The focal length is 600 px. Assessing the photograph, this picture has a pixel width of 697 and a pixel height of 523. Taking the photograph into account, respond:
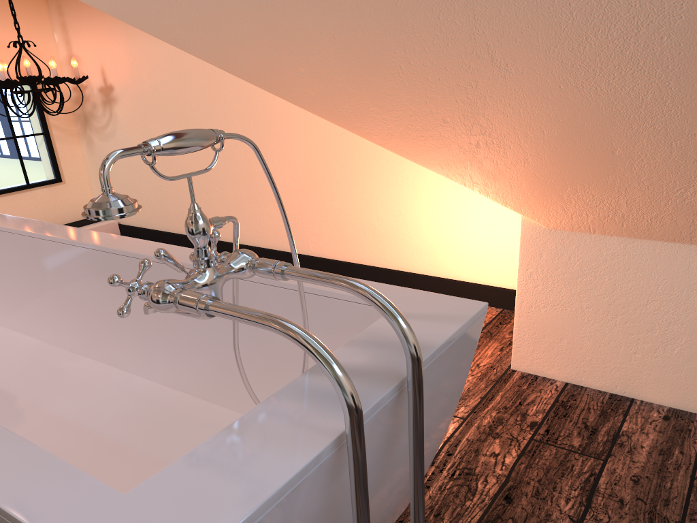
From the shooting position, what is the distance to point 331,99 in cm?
181

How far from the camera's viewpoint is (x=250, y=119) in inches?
125

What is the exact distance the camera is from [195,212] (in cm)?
86

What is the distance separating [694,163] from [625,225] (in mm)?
327

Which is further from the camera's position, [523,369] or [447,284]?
[447,284]

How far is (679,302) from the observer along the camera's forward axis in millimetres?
1797

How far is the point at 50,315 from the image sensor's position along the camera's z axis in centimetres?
191

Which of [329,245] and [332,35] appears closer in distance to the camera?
[332,35]

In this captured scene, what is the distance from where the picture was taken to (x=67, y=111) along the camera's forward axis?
13.0ft

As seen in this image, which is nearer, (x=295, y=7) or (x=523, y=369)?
(x=295, y=7)

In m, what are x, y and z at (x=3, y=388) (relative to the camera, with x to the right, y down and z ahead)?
(-0.96, 0.29, 1.67)

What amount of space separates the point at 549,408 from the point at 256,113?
208cm

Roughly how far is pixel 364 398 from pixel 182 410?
827 mm

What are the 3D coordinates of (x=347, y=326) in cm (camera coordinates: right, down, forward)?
(0, 8, 124)

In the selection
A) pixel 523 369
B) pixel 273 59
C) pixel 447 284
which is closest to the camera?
pixel 273 59

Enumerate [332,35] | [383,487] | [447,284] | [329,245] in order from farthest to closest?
[329,245] → [447,284] → [332,35] → [383,487]

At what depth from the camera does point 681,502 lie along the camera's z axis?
1554 mm

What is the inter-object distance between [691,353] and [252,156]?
2305 millimetres

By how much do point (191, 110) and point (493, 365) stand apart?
87.8 inches

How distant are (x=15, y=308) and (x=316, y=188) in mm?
1549

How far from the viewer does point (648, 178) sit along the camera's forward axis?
156cm

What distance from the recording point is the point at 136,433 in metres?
1.44

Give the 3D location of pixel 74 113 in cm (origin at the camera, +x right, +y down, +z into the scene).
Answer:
(-182, -114, 400)
